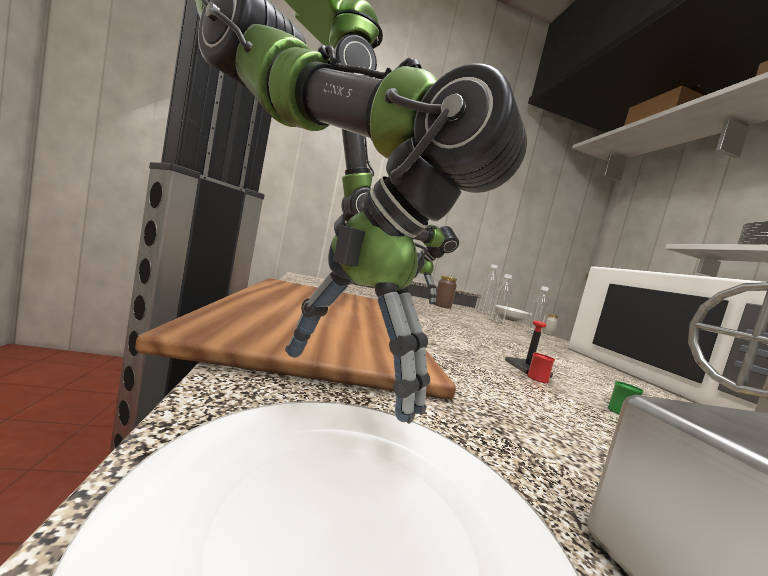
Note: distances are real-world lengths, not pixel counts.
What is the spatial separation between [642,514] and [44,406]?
229.4cm

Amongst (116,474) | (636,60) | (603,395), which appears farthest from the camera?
(636,60)

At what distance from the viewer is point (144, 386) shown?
30.71 inches

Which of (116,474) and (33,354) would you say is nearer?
(116,474)

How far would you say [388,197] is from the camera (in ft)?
0.849

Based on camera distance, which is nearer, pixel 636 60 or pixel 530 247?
pixel 636 60

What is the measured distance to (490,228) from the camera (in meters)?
2.624

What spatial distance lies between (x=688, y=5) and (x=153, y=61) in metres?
2.876

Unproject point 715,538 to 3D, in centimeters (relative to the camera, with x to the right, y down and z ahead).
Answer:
(18.6, 14.0, 17.8)

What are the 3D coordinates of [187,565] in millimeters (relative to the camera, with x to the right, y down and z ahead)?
(-98, 138, 158)

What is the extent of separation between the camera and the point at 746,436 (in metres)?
0.195

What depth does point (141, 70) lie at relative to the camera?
1.986 metres

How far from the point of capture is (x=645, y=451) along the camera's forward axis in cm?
22.0

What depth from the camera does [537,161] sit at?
2626mm

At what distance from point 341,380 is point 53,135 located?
106.16 inches

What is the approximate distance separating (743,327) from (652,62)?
1909 millimetres

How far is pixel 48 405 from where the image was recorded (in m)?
1.555

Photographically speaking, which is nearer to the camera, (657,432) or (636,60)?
(657,432)

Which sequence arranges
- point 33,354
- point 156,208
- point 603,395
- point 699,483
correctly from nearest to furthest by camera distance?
point 699,483 → point 603,395 → point 156,208 → point 33,354

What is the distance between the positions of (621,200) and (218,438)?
11.122 ft

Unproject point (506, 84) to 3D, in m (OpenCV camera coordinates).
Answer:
(0.080, -0.133, 0.207)

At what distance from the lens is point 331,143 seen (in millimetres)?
2276

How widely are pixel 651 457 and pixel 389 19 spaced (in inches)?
112.42
